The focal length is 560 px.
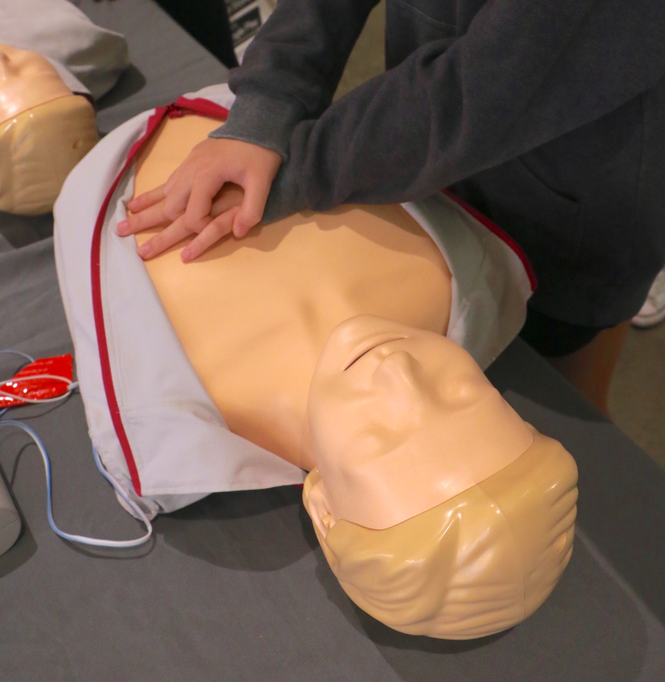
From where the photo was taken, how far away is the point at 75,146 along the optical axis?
35.3 inches

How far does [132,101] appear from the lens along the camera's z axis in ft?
3.89

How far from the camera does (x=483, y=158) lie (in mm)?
520

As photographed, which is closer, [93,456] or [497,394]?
[497,394]

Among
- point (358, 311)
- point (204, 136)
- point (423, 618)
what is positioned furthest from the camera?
point (204, 136)

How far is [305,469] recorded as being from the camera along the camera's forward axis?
2.18 feet

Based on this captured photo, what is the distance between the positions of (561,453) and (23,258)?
90cm

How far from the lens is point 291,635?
0.67m

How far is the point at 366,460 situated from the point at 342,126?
1.14ft

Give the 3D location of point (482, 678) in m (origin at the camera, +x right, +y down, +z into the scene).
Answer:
(0.17, 0.39, 0.65)

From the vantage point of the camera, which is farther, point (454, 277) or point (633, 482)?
point (633, 482)

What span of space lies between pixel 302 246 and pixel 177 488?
1.02 feet

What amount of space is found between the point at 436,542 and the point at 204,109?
657 millimetres

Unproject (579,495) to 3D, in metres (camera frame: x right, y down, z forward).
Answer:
(0.35, 0.22, 0.79)

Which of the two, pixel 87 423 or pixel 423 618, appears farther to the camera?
pixel 87 423

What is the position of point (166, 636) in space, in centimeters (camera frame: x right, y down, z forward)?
(-20, 35, 67)

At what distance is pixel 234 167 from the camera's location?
65cm

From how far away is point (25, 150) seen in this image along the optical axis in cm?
85

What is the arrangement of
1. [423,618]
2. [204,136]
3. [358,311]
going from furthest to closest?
[204,136]
[358,311]
[423,618]

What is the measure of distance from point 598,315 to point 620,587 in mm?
369

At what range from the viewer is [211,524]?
2.44 ft

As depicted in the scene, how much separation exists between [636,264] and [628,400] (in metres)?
0.86

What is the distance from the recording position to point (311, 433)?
0.55m
